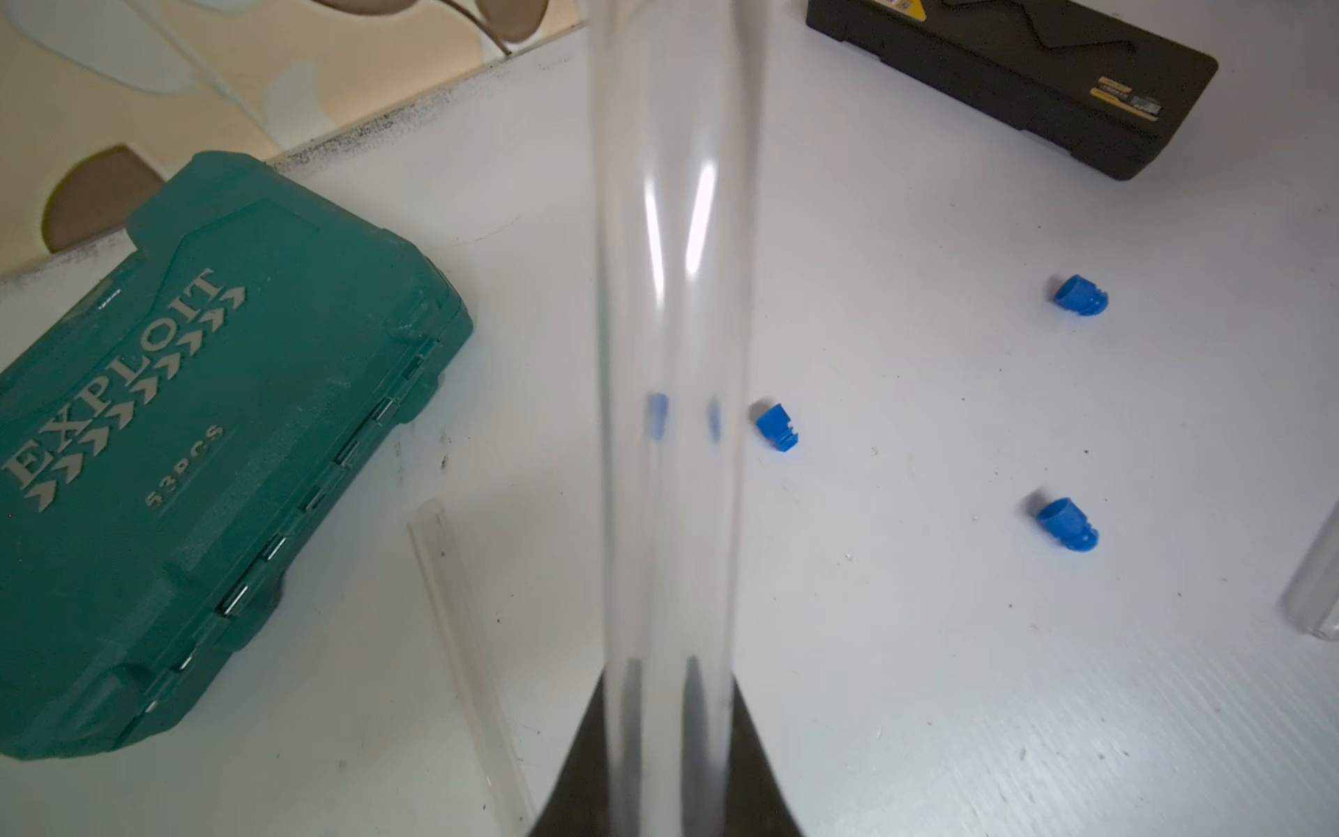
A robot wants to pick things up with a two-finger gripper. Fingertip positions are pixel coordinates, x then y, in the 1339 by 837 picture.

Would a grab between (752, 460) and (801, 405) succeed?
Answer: Yes

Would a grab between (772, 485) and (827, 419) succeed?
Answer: No

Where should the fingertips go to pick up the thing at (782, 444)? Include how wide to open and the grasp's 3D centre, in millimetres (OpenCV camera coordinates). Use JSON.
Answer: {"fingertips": [[766, 465], [785, 399]], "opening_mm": 36, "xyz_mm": [56, 7, 243]}

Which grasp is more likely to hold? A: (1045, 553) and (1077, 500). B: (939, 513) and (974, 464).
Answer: A

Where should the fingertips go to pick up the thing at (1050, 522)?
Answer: [[1045, 557], [1082, 499]]

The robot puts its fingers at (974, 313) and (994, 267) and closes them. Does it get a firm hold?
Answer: No

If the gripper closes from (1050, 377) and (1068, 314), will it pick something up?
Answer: No

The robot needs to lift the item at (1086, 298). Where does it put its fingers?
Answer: [[1035, 302], [1118, 299]]

